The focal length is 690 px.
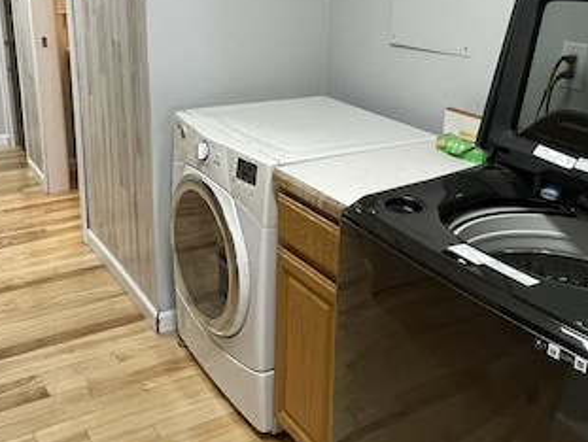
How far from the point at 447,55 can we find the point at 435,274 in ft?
3.62

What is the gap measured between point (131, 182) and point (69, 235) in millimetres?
1028

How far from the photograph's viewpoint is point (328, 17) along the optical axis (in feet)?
8.58

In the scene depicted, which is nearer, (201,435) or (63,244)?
(201,435)

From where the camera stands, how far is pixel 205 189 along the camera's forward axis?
2.11m

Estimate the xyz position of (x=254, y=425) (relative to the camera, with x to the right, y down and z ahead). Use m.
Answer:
(-0.12, 0.62, 2.20)

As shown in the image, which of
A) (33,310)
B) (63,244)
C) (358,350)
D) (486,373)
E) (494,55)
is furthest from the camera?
(63,244)

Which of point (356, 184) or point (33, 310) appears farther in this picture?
point (33, 310)

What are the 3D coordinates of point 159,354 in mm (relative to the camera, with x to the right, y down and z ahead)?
(-501, 487, 2617)

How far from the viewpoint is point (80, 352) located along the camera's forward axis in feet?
8.56

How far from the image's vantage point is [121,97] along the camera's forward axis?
2685 mm

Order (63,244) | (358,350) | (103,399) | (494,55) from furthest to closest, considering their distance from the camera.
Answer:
1. (63,244)
2. (103,399)
3. (494,55)
4. (358,350)

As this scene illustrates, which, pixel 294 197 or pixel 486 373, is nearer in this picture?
pixel 486 373

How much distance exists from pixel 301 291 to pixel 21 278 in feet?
5.98

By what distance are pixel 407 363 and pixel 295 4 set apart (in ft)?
5.33

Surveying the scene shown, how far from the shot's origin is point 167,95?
241cm

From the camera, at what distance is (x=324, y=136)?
206cm

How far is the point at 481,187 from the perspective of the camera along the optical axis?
1.55 meters

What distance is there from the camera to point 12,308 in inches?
114

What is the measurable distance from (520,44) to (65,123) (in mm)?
3126

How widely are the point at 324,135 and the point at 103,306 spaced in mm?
1380

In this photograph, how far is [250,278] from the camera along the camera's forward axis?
1.97m

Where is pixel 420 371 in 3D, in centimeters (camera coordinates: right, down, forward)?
(23, 27, 131)
